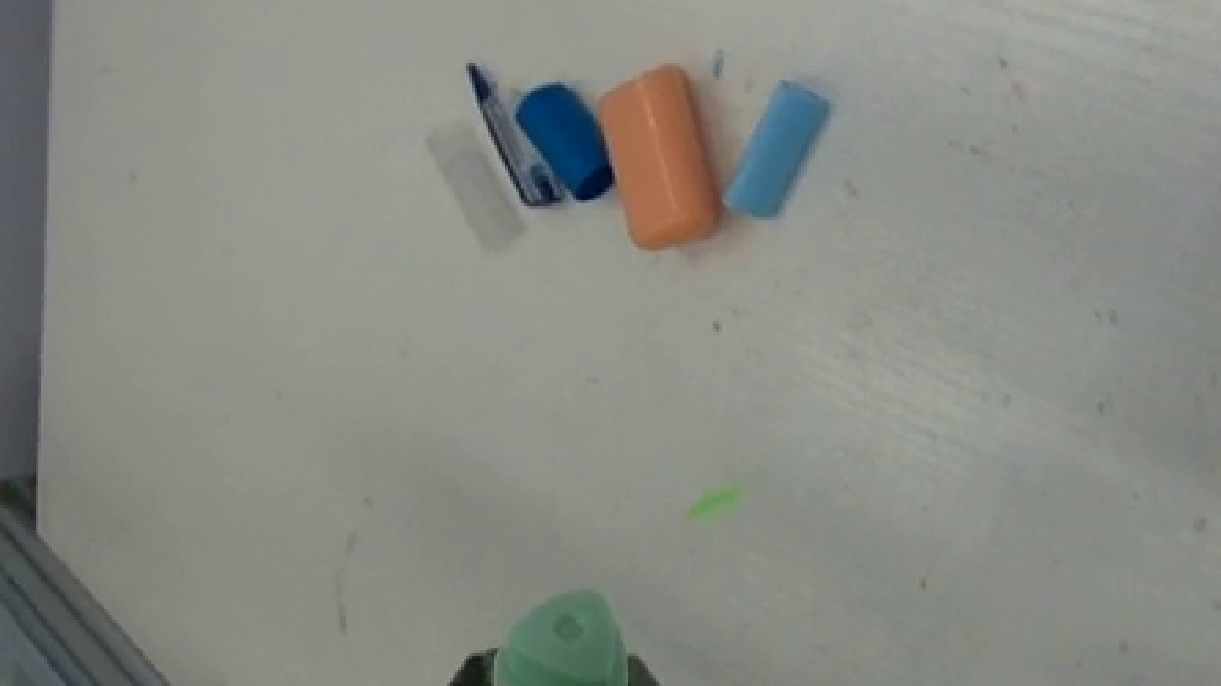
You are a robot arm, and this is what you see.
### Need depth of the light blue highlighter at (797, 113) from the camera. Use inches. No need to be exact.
10 in

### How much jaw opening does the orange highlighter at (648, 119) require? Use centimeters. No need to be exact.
2 cm

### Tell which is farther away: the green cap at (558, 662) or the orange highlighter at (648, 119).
The orange highlighter

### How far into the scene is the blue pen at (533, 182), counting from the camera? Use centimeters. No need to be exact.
30 cm

